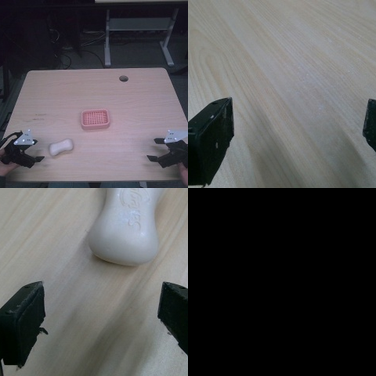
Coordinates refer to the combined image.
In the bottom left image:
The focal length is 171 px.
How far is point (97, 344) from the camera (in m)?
0.128
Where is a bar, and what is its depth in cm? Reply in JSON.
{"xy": [124, 231], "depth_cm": 11.6}
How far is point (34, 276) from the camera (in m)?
0.144
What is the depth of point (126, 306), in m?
0.134
